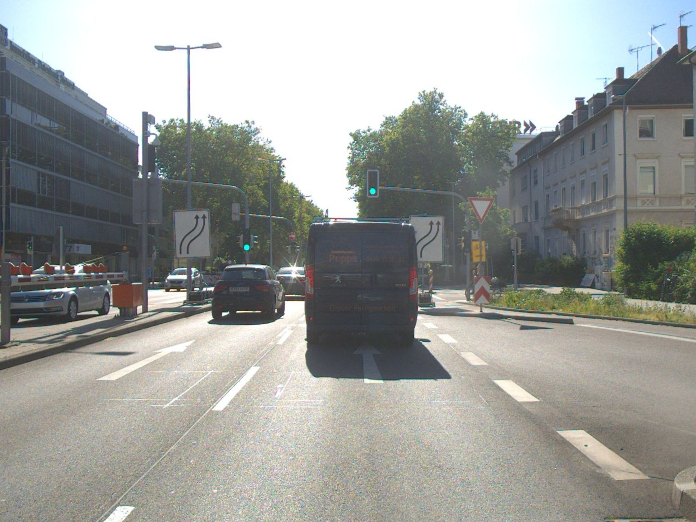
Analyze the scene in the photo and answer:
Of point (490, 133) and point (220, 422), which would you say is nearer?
point (220, 422)

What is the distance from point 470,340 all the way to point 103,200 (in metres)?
69.5

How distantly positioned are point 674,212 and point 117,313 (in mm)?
38995

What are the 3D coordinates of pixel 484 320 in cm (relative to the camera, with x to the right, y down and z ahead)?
(349, 146, 1861)

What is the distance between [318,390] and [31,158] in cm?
5910

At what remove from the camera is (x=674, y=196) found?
4749 centimetres

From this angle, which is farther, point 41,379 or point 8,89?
point 8,89

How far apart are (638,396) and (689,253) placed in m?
23.7

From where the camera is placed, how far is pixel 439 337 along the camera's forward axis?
49.2ft

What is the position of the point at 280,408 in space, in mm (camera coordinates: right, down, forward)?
(-703, 1456, 7611)

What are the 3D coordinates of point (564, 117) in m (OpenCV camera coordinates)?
(19.18, -12.16, 64.03)

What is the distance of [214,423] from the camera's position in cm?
693

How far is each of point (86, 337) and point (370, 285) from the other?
5.41 m

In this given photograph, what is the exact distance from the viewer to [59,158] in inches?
2618

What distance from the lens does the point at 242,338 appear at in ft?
48.0

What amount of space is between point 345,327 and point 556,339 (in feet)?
14.0

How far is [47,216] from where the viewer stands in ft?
209

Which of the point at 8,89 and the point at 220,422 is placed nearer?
the point at 220,422

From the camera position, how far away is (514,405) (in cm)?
794

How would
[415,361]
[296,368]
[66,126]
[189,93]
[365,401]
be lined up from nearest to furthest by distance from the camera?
[365,401] < [296,368] < [415,361] < [189,93] < [66,126]

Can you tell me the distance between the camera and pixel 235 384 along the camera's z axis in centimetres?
922

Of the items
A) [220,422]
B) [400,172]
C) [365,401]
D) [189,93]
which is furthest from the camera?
[400,172]

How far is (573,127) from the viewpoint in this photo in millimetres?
60793
